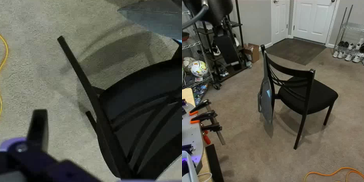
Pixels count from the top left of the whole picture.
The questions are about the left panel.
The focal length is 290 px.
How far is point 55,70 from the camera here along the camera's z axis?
4.481 feet

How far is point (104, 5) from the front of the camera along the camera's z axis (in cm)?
127.9

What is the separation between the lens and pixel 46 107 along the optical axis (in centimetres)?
145.4

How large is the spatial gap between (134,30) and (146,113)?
2.431 ft

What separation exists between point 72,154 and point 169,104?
104.5cm

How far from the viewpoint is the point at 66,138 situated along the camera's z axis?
159.4 centimetres

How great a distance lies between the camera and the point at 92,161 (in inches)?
68.99

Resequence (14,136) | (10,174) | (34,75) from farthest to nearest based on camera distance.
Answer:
1. (14,136)
2. (34,75)
3. (10,174)

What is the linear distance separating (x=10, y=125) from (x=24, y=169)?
1.40 m

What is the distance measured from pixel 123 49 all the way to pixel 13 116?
0.64 metres

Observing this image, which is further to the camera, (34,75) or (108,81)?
(108,81)

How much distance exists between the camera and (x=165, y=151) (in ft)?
1.94

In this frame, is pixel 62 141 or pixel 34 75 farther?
pixel 62 141

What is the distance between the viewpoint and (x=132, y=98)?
100.7 cm

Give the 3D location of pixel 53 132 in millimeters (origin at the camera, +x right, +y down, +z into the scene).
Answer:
(-203, 223, 1547)

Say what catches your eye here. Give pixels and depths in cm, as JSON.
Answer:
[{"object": "grey cloth bag", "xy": [162, 16], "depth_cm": 91.3}, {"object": "black chair", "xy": [154, 78], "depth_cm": 101.2}]

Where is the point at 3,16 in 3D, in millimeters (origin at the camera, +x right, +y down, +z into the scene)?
(-360, -304, 1161)

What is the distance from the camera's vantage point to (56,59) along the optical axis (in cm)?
133.9
